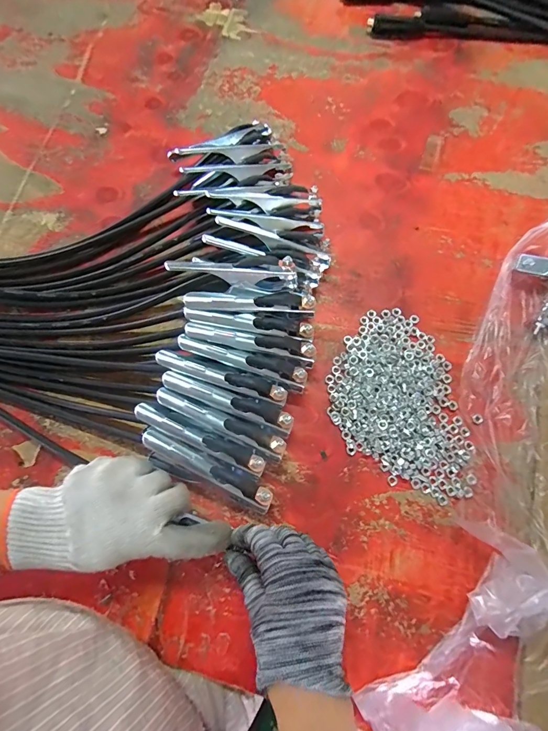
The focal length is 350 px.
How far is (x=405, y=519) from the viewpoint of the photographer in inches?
14.37

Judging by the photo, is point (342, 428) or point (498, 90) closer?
point (342, 428)

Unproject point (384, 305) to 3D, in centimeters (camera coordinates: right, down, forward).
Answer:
(13.3, -7.2, 42.2)

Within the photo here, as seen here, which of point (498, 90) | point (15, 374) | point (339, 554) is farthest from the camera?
point (498, 90)

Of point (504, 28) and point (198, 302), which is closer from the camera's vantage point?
point (198, 302)

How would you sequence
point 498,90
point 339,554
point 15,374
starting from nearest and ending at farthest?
point 339,554 → point 15,374 → point 498,90

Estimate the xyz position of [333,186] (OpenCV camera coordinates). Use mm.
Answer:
(80, -239, 472)

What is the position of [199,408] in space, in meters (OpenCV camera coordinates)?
(-0.075, 0.043, 0.354)

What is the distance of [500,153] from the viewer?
473 mm

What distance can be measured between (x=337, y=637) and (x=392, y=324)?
30.5 centimetres

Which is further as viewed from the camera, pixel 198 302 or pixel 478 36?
pixel 478 36

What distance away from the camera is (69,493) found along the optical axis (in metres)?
0.29

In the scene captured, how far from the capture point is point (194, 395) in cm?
35.6

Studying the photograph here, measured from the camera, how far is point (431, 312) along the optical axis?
1.378 ft

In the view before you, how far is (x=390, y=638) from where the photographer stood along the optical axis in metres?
0.34

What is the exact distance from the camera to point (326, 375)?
0.40 meters

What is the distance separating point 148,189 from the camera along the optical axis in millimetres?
480

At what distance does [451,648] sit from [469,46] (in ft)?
2.50

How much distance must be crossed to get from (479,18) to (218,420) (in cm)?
69.9

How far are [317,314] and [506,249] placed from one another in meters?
0.25

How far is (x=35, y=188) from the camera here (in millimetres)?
485

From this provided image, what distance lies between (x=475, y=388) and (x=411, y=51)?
51.2 centimetres

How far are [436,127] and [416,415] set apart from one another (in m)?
0.41
